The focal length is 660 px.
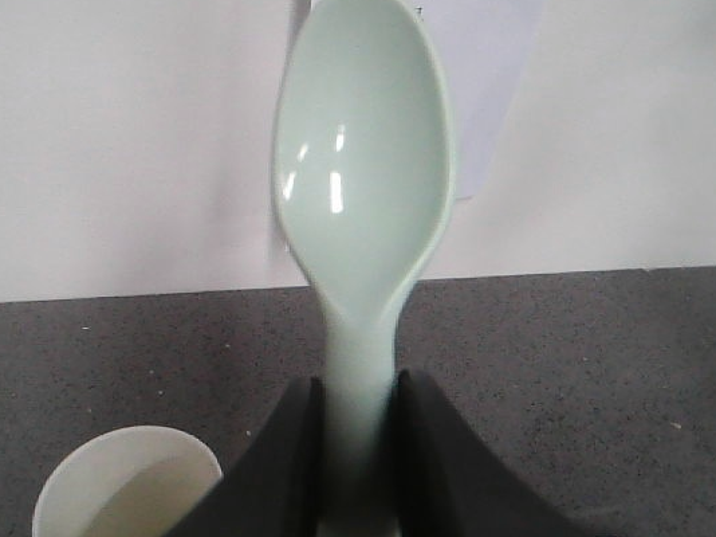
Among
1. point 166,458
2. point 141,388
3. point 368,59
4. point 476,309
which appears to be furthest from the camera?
point 476,309

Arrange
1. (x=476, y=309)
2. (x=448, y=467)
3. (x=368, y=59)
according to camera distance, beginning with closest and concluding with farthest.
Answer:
(x=448, y=467) < (x=368, y=59) < (x=476, y=309)

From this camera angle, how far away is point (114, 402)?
514mm

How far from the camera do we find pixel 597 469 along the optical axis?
1.771 ft

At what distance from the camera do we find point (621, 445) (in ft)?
1.84

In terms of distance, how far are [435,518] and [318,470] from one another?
24 millimetres

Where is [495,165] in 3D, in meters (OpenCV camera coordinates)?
(0.122, -0.091, 0.595)

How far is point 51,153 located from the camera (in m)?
0.48

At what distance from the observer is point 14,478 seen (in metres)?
0.46

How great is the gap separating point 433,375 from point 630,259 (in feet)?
0.96

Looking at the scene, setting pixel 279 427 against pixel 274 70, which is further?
pixel 274 70

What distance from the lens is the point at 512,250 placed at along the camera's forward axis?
0.68 m

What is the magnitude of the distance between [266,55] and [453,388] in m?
0.31

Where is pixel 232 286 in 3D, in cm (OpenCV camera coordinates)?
(-11.6, 1.7, 61.8)

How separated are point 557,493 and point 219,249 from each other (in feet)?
1.11

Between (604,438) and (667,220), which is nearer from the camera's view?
(604,438)

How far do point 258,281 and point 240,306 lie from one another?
31 millimetres

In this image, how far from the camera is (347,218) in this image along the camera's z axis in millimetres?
127

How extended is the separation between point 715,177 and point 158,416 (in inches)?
22.41

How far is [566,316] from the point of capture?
67.0cm

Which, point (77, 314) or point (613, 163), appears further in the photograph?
point (613, 163)

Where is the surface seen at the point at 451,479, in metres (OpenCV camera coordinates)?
(0.012, 0.026, 0.084)

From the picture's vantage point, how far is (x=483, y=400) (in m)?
0.57
